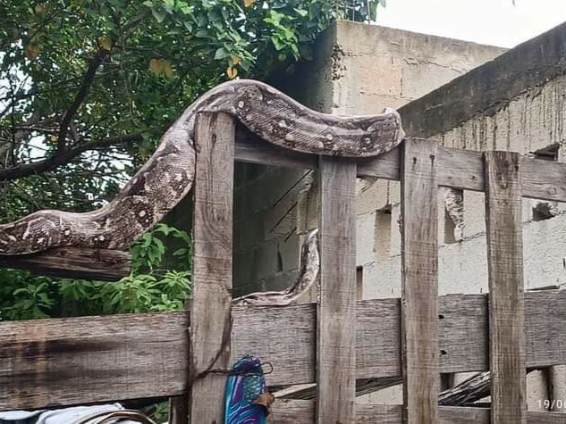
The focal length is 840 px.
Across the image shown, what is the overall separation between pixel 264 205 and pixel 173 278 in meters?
1.01

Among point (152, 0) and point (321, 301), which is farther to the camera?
point (152, 0)

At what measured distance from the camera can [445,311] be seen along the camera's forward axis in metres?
2.59

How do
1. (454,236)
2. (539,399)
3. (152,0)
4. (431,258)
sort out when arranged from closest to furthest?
(431,258)
(539,399)
(454,236)
(152,0)

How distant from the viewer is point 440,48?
244 inches

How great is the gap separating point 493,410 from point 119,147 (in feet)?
18.4

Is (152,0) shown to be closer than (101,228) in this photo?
No

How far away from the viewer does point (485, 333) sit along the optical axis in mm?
2609

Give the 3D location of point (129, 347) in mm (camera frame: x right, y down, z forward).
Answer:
(-408, 360, 2236)

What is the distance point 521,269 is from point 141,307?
147 inches

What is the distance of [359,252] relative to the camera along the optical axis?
18.0 feet

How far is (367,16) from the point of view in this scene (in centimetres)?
708

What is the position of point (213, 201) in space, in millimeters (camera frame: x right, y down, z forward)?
(-195, -30, 2364)

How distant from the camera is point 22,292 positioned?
22.7ft

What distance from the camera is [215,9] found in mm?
6138

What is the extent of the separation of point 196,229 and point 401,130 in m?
0.73

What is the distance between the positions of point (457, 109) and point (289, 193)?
6.11ft

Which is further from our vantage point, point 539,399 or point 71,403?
point 539,399

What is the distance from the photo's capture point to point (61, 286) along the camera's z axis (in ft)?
21.5

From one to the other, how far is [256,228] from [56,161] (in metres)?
1.78

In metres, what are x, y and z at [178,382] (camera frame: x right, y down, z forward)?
(-0.28, 0.46, 2.27)

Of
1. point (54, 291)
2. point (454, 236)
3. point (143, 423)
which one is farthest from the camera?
point (54, 291)

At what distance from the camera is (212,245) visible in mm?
2339
